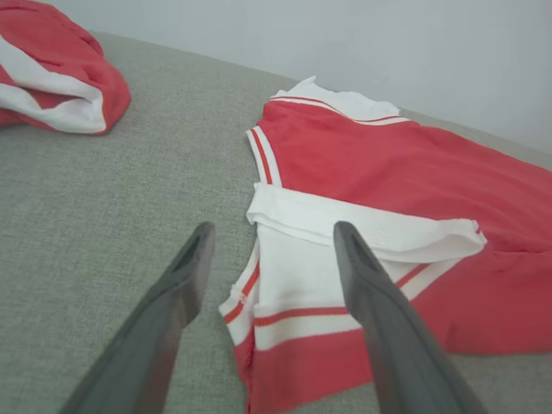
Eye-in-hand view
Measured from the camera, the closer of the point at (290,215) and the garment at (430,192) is the point at (290,215).
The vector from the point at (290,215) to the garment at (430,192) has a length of 128 millimetres.
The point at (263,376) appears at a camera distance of 120 millimetres.
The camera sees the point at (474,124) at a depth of 646 millimetres.
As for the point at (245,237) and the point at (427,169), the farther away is the point at (427,169).
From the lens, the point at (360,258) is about 89 millimetres away.
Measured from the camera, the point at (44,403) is 101 millimetres away.
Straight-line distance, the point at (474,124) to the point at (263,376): 725 millimetres.
